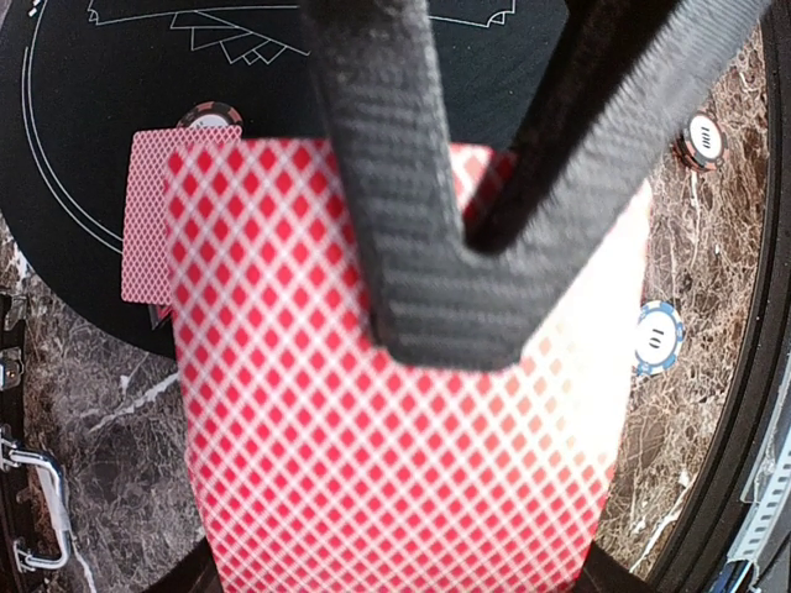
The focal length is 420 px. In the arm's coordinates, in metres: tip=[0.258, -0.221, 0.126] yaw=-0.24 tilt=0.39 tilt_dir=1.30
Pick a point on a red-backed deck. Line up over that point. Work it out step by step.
Red-backed deck: at (371, 494)
Where the gripper would land: (390, 401)
Error right in the picture ≈ -0.004 m
Error up in the picture ≈ 0.028 m (measured in the arm's xy plane; from this camera angle, the point appears below the landing spot)
Picture right, in the arm's axes = (cos(yaw), sin(yaw)) = (cos(-0.24), sin(-0.24)) = (0.971, -0.238)
Picture up, in the arm's axes = (-sin(yaw), cos(yaw)) = (0.238, 0.971)
Move = error right × picture right + error up × picture up = -0.004 × (0.971, -0.238) + 0.028 × (0.238, 0.971) = (0.003, 0.028) m
Target = tip + move = (0.258, -0.221) + (0.003, 0.028) = (0.261, -0.193) m
Distance to move = √(0.003² + 0.028²) = 0.028 m
Lined up before moving (within 0.02 m)? 0.028 ≥ 0.02, so no
